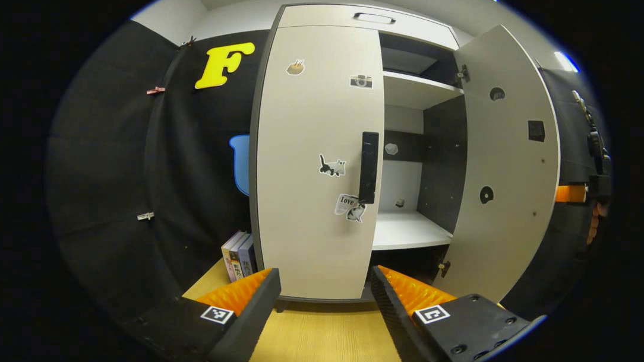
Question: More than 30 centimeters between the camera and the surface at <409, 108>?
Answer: yes

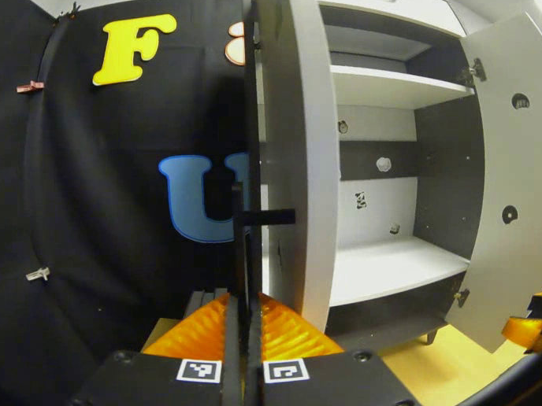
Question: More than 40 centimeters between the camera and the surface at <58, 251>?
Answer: yes

